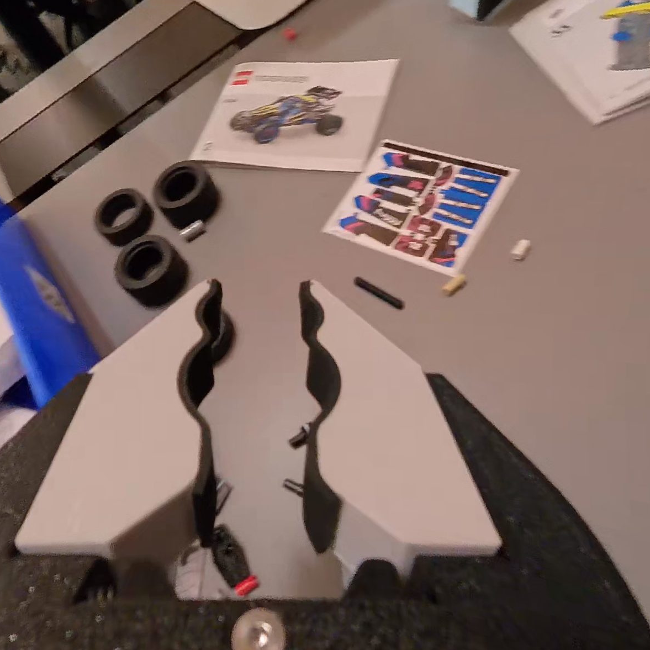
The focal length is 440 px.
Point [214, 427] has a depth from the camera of 23.9 cm.
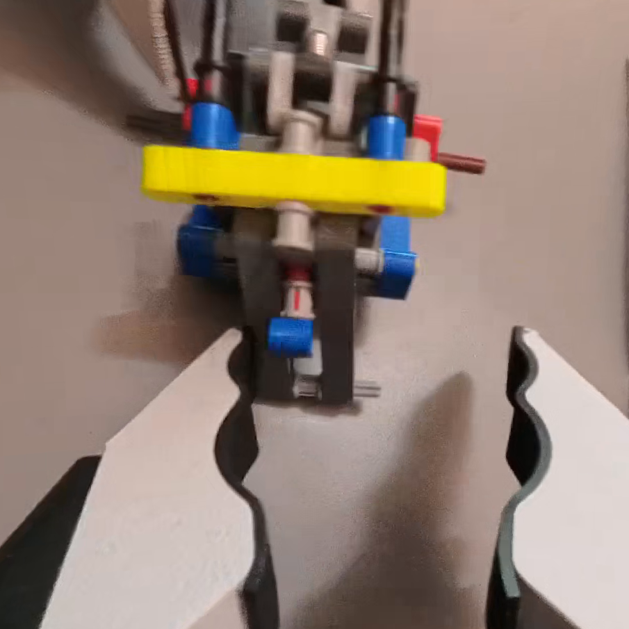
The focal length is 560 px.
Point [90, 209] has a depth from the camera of 16.5 cm.
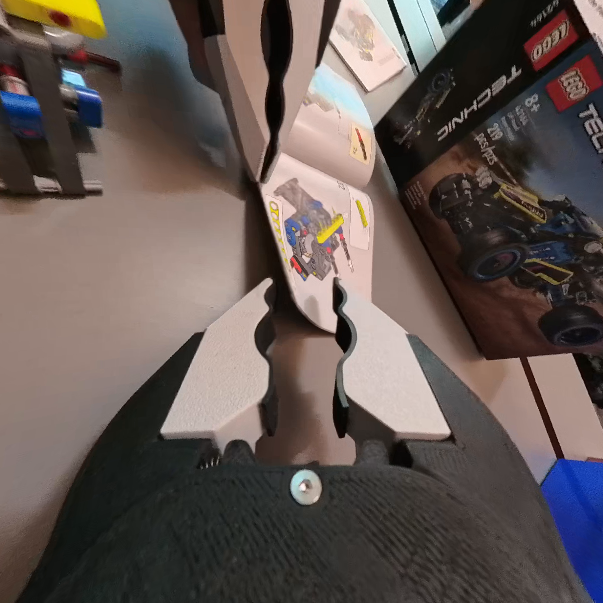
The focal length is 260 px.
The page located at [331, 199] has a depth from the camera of 19.9 cm.
